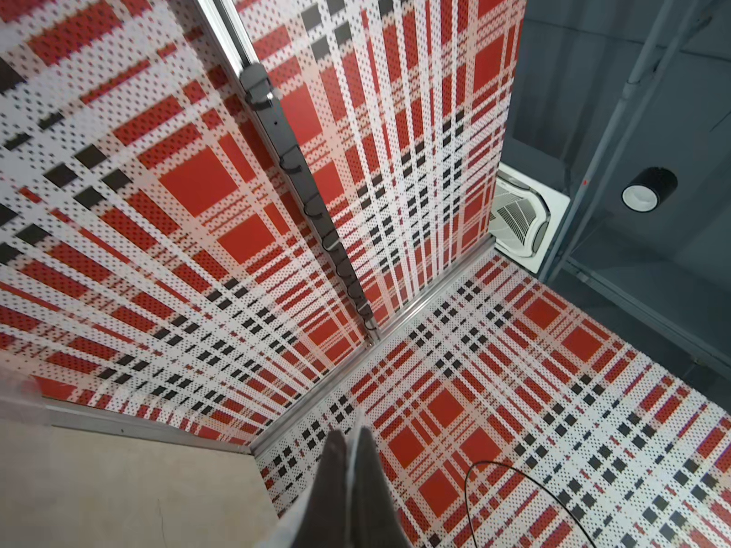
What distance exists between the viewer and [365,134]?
1.576 feet

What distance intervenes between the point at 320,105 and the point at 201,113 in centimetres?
15.2

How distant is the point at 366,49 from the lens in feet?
1.312

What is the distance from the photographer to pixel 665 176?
5.171ft

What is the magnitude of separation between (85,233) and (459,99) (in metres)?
0.595

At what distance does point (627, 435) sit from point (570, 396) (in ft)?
0.398

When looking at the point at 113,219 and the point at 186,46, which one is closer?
the point at 186,46

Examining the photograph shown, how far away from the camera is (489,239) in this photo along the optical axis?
0.991m

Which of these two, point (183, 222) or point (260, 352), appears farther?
point (260, 352)

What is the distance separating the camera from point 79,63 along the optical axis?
250 mm

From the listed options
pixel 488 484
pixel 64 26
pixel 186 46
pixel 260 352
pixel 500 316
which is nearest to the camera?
pixel 64 26

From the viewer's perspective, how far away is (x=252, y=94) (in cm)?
31.1

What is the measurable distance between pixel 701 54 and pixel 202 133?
265.8 centimetres

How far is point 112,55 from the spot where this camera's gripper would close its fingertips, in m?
0.362

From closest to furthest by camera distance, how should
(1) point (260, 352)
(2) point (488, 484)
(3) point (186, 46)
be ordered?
1. (3) point (186, 46)
2. (1) point (260, 352)
3. (2) point (488, 484)

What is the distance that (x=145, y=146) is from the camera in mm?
317

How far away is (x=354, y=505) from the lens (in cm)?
7.2

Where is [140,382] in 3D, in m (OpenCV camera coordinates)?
(-0.397, 0.180, 0.519)

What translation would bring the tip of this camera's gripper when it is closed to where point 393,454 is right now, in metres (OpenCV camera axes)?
(0.075, 0.385, 0.708)

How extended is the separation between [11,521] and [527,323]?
1.013 m

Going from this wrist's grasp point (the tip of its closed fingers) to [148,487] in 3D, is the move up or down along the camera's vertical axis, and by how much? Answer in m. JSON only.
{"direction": "down", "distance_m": 0.256}

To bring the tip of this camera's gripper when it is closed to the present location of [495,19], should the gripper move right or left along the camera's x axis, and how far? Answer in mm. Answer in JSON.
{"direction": "right", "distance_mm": 214}

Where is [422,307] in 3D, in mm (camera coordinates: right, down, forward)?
(173, 96, 964)

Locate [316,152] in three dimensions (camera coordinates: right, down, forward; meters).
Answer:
(-0.073, -0.167, 0.448)

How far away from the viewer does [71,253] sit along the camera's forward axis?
33.6cm

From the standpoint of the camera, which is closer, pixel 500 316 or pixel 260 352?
pixel 260 352

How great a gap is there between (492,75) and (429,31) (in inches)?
7.78
